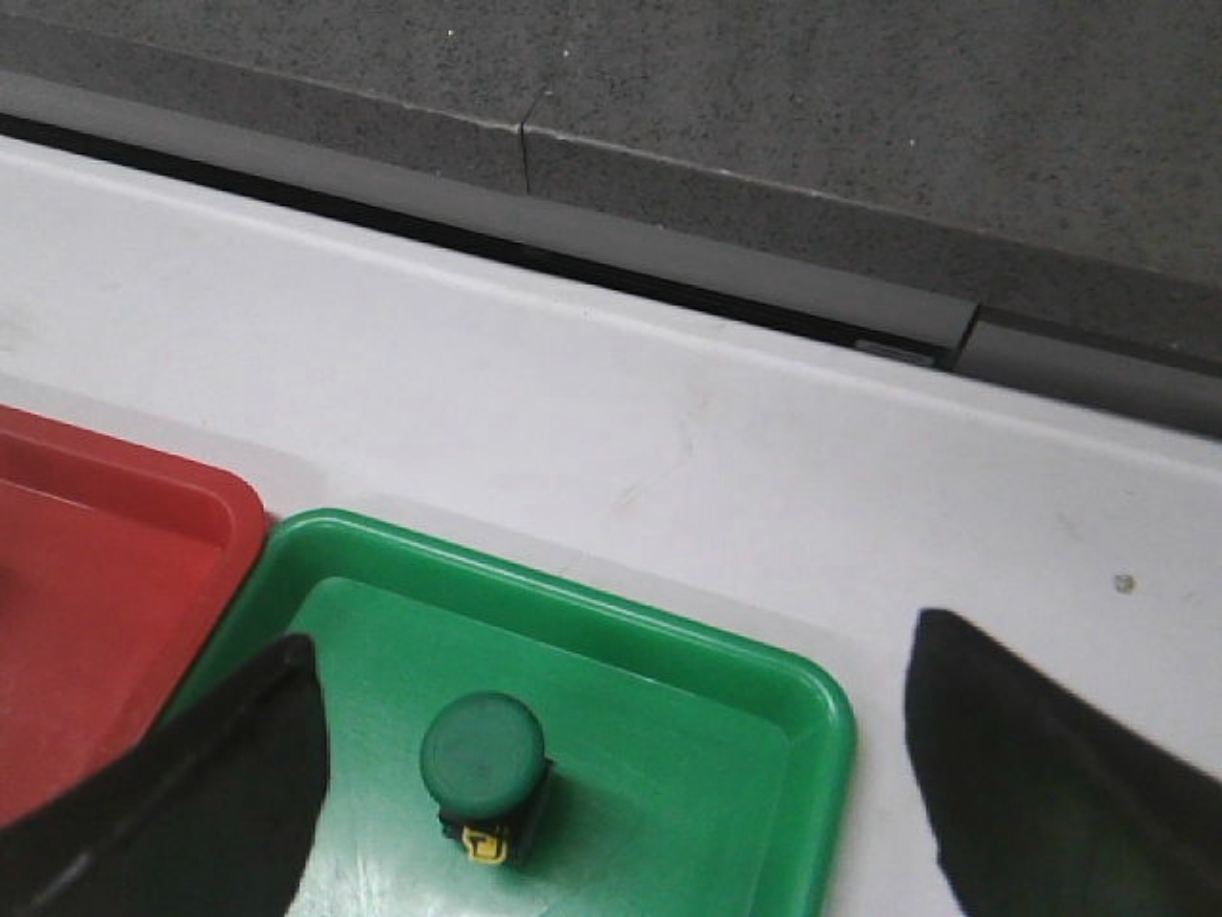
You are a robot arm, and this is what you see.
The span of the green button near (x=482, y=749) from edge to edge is 4 cm.
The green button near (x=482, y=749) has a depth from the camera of 29 cm.
